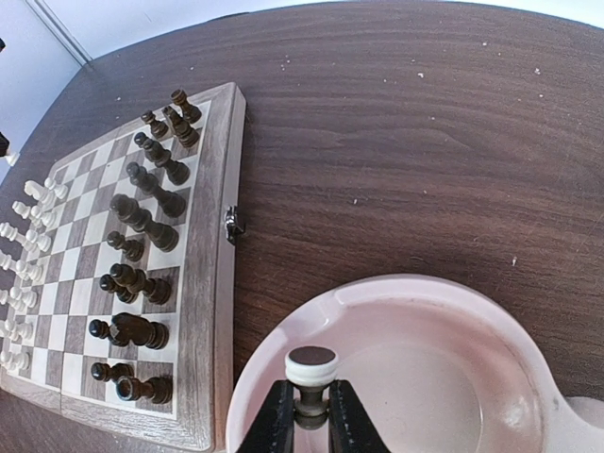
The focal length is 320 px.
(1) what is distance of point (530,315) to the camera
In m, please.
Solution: 0.142 m.
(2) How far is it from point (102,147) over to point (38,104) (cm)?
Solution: 52.7 cm.
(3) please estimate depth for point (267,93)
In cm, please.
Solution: 28.4 cm.
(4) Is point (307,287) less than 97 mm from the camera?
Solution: Nope.
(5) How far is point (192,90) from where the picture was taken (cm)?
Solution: 33.1 cm.
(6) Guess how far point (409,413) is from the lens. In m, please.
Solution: 0.138 m.
